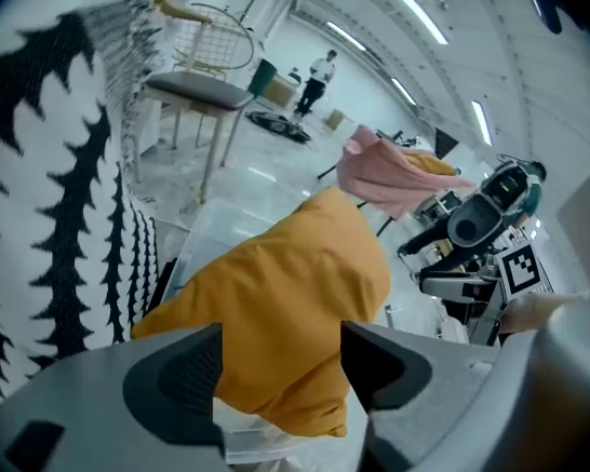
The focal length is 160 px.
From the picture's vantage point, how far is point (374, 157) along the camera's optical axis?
2.624 ft

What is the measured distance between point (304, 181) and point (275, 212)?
532 millimetres

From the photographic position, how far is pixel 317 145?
7.380 feet

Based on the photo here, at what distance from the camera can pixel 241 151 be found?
1.068 metres

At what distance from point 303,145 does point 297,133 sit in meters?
0.165

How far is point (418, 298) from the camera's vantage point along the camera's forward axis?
134.6cm

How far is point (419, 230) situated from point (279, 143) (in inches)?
132.46

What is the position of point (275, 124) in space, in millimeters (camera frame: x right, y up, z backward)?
(-202, 1208, -1595)

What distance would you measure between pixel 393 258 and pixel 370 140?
1071 mm

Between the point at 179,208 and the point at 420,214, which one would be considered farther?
the point at 420,214

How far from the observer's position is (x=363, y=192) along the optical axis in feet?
3.209

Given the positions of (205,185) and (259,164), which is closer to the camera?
(205,185)

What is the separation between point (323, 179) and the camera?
5.022 ft

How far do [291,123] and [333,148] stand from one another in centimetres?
128.9

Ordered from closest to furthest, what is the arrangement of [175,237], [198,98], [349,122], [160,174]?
[198,98], [175,237], [160,174], [349,122]

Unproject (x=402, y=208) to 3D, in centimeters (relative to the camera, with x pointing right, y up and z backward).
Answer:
(70.4, 17.9, -98.5)

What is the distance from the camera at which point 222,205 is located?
13.41 inches

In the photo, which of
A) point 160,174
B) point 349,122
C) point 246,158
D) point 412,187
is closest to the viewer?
point 160,174

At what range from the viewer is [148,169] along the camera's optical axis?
58.1 cm

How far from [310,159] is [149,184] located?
1528mm

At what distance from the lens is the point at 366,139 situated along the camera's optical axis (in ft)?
3.684

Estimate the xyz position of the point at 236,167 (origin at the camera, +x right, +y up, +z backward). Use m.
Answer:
(-0.353, 0.417, -0.928)

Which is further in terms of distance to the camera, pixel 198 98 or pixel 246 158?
pixel 246 158
